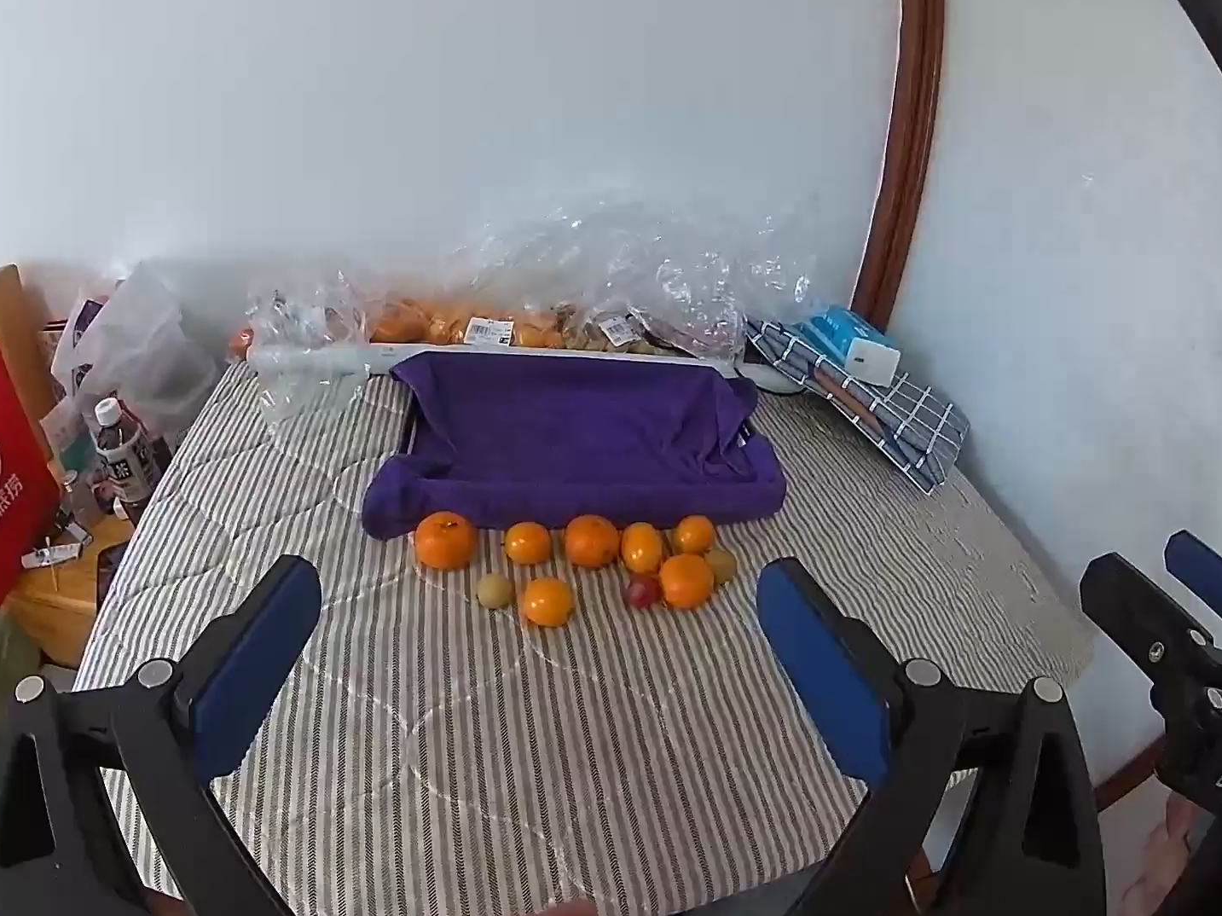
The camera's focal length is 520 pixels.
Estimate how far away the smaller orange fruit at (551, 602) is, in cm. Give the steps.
Real size: about 3.5 cm
Opposite edges: (520, 602), (574, 602)
Apparent size = 574 - 520 = 54 px
Distance = focal length * real size / apparent size = 520 * 3.5 / 54 = 33.7 cm
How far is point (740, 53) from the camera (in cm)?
55.3
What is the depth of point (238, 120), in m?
0.516
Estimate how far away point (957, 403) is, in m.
0.603
